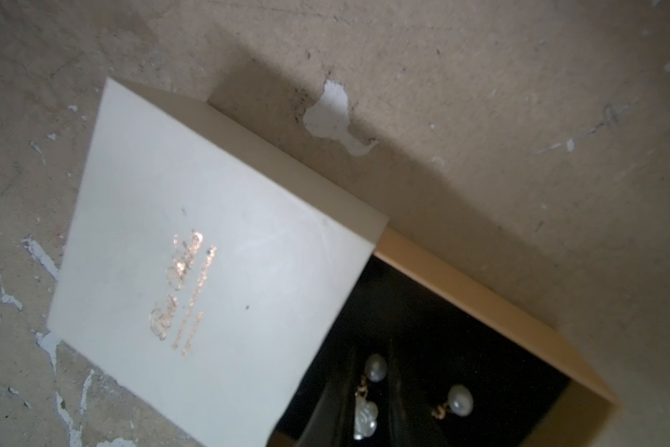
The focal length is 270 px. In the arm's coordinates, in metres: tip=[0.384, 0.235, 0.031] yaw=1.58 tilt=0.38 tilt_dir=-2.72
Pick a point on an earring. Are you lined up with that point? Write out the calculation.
Earring: pixel (365, 410)
Going straight down, the gripper lands at: (379, 330)
Error right in the picture ≈ 0.002 m
Error up in the picture ≈ 0.008 m, after correcting for the viewing angle (in raw pixels, the point is below the landing spot)
Picture right, in the arm's axes = (cos(yaw), sin(yaw)) = (cos(1.58), sin(1.58)) = (-0.009, 1.000)
Picture up, in the arm's axes = (-sin(yaw), cos(yaw)) = (-1.000, -0.009)
Move = error right × picture right + error up × picture up = 0.002 × (-0.009, 1.000) + 0.008 × (-1.000, -0.009) = (-0.008, 0.002) m
Goal = tip + move = (0.384, 0.235) + (-0.008, 0.002) = (0.376, 0.237) m
Distance to move = √((-0.008)² + 0.002²) = 0.008 m
Lined up (within 0.02 m)? 0.008 < 0.02, so yes
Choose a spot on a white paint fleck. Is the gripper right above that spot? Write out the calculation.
White paint fleck: pixel (326, 117)
Going straight down, the gripper lands at: (379, 330)
Error right in the picture ≈ -0.022 m
Error up in the picture ≈ 0.083 m
Picture right, in the arm's axes = (cos(yaw), sin(yaw)) = (cos(1.58), sin(1.58)) = (-0.009, 1.000)
Picture up, in the arm's axes = (-sin(yaw), cos(yaw)) = (-1.000, -0.009)
Move = error right × picture right + error up × picture up = -0.022 × (-0.009, 1.000) + 0.083 × (-1.000, -0.009) = (-0.083, -0.023) m
Goal = tip + move = (0.384, 0.235) + (-0.083, -0.023) = (0.301, 0.212) m
Distance to move = √((-0.083)² + (-0.023)²) = 0.086 m
Lined up (within 0.02 m)? 0.086 ≥ 0.02, so no
